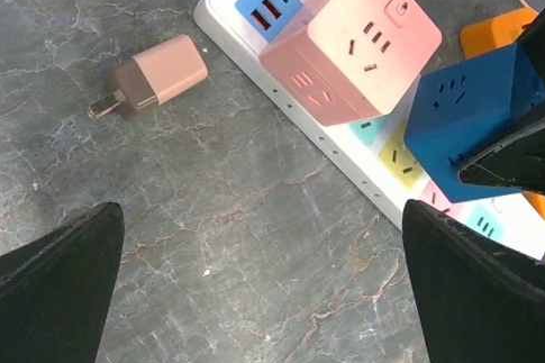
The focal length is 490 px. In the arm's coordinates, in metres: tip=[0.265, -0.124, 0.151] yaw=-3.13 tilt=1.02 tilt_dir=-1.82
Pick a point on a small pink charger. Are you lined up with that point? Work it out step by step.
Small pink charger: at (347, 55)
Where the gripper would land if it went straight down: (168, 203)
Error right in the image ≈ 0.065 m
Error up in the image ≈ 0.069 m
Image right, in the arm's axes = (cos(yaw), sin(yaw)) = (cos(-3.13), sin(-3.13)) = (-1.000, -0.012)
Image up, in the arm's axes = (-sin(yaw), cos(yaw)) = (0.012, -1.000)
Move = error right · image right + error up · image up = 0.065 · (-1.000, -0.012) + 0.069 · (0.012, -1.000) = (-0.064, -0.070) m
New position = tip + move = (0.265, -0.124) + (-0.064, -0.070) = (0.201, -0.194) m
Length of the move = √((-0.064)² + (-0.070)²) = 0.095 m
Lined up (within 0.02 m)? 0.095 ≥ 0.02, so no
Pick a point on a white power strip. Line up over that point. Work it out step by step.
White power strip: at (366, 151)
Where the gripper would land if it went straight down: (168, 203)
Error right in the image ≈ 0.116 m
Error up in the image ≈ 0.031 m
Image right, in the arm's axes = (cos(yaw), sin(yaw)) = (cos(-3.13), sin(-3.13)) = (-1.000, -0.012)
Image up, in the arm's axes = (-sin(yaw), cos(yaw)) = (0.012, -1.000)
Move = error right · image right + error up · image up = 0.116 · (-1.000, -0.012) + 0.031 · (0.012, -1.000) = (-0.116, -0.032) m
New position = tip + move = (0.265, -0.124) + (-0.116, -0.032) = (0.149, -0.156) m
Length of the move = √((-0.116)² + (-0.032)²) = 0.120 m
Lined up before moving (within 0.02 m)? 0.120 ≥ 0.02, so no
